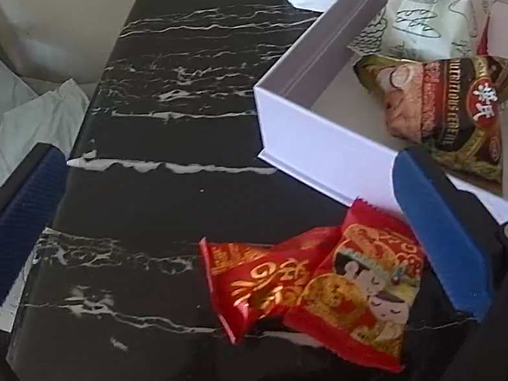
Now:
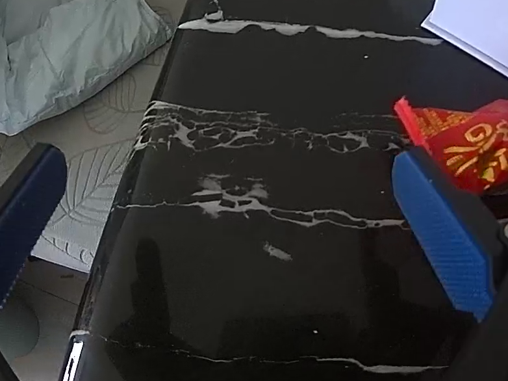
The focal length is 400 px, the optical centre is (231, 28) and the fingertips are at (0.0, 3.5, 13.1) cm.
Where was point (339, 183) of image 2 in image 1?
[166, 297]
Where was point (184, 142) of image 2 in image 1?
[61, 260]
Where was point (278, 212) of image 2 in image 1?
[120, 316]
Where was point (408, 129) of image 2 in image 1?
[206, 264]
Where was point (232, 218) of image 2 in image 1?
[90, 318]
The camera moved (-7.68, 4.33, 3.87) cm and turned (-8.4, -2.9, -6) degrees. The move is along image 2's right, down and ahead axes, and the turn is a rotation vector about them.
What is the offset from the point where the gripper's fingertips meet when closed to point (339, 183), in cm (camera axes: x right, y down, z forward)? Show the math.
Match in image 1: (166, 297)
Lens distortion: too large to triangulate
Depth by eye ~ 14.1 cm
Right of the camera ~ 4.1 cm
Down from the camera ~ 5.9 cm
Offset = (right, down, depth) - fingertips = (4.1, 5.9, 14.1) - (0.0, 3.5, 13.1) = (4.1, 2.4, 1.0) cm
Would the fingertips close on that exact spot? no
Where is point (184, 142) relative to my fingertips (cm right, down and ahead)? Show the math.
Match in image 1: (61, 260)
Lens distortion: too large to triangulate
Depth by eye ~ 16.2 cm
Right of the camera ~ -2.0 cm
Down from the camera ~ 4.8 cm
Offset = (right, down, depth) - fingertips = (-2.0, 4.8, 16.2) - (0.0, 3.5, 13.1) = (-2.0, 1.3, 3.1) cm
Would the fingertips close on that exact spot? no
